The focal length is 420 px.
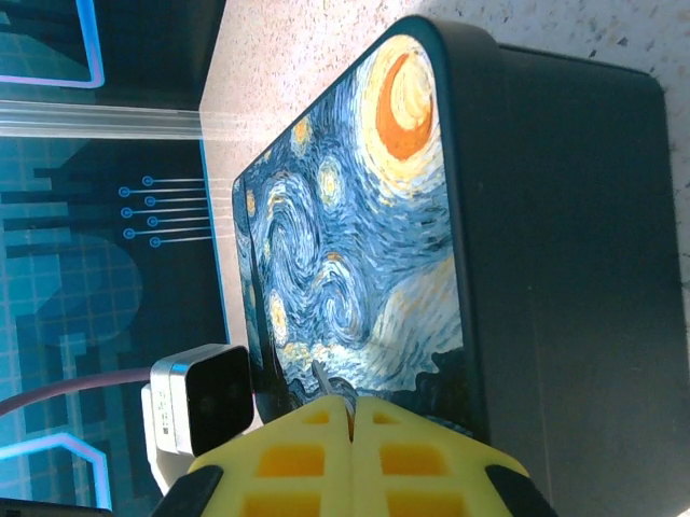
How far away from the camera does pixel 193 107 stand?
0.75 m

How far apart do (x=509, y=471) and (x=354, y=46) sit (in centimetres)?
23.9

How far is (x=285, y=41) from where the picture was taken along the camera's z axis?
0.34 m

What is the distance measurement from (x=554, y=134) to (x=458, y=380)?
0.05 meters

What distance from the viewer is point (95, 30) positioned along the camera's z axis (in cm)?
53.0

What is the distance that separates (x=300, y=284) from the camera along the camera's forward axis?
5.79 inches

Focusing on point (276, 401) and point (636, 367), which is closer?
point (636, 367)

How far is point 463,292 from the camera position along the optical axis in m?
0.08

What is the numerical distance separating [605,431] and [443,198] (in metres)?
0.06

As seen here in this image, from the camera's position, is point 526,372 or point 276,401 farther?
point 276,401

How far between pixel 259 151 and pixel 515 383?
0.39 m

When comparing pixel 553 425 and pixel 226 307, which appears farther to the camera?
pixel 226 307

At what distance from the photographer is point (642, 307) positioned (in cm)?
9.9

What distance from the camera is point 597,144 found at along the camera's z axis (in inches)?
3.68

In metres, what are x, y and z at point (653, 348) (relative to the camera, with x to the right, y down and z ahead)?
(0.074, 0.021, 0.100)

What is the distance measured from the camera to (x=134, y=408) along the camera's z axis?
67.5 centimetres

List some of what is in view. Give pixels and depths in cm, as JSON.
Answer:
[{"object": "box", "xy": [356, 237], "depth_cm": 11.0}, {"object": "key", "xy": [320, 377], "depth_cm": 14.0}]

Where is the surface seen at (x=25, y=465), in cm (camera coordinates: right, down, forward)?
(-46.4, 29.4, 60.5)
